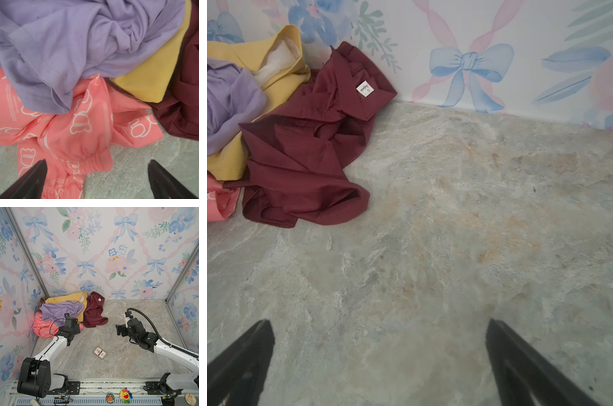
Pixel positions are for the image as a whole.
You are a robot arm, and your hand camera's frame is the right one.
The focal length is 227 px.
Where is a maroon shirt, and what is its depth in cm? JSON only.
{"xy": [304, 158], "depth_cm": 36.8}
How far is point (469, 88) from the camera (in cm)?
45.5
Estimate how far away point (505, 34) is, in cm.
37.3
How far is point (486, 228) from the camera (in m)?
0.329
